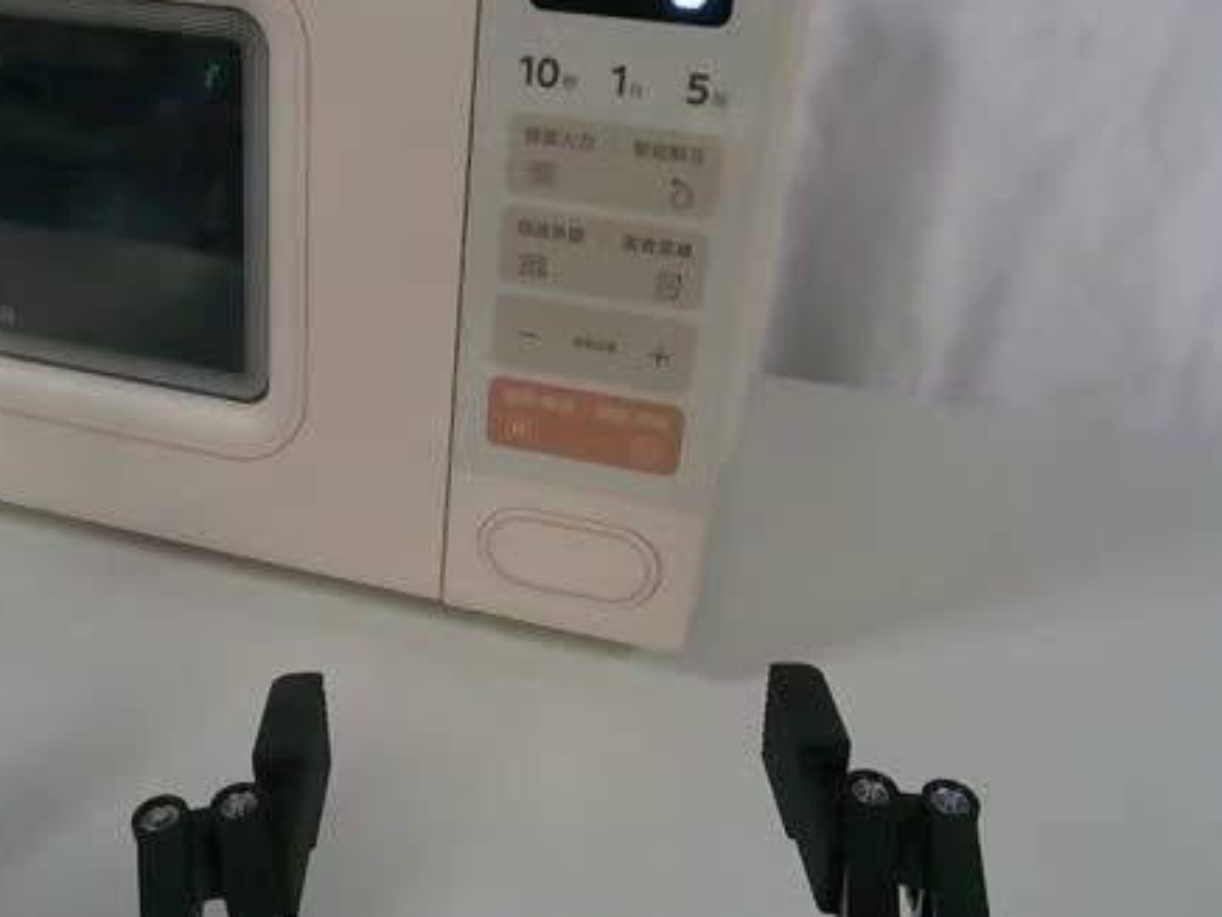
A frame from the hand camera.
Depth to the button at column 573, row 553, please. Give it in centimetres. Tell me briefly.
Depth: 34.7 centimetres.
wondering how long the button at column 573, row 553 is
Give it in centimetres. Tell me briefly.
around 5.8 centimetres
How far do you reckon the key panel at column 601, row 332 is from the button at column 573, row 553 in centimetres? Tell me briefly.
approx 7.7 centimetres
